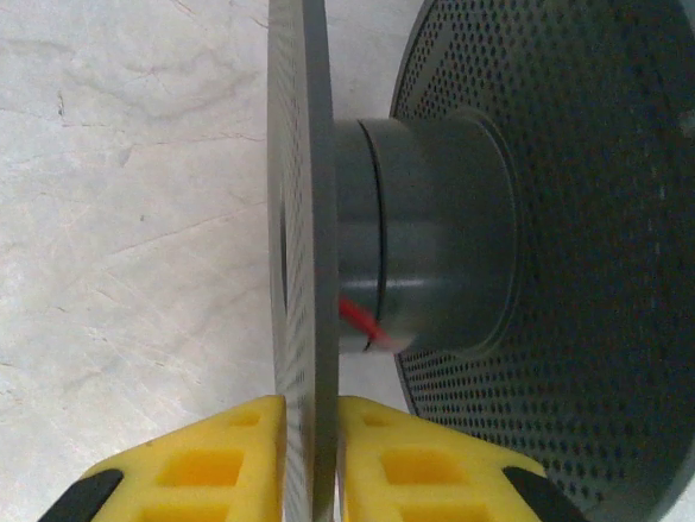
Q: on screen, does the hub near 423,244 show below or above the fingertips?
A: Above.
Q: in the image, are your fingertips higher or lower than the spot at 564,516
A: Higher.
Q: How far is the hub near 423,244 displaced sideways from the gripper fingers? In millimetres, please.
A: 31 millimetres to the right.
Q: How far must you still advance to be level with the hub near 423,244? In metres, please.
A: 0.049 metres.
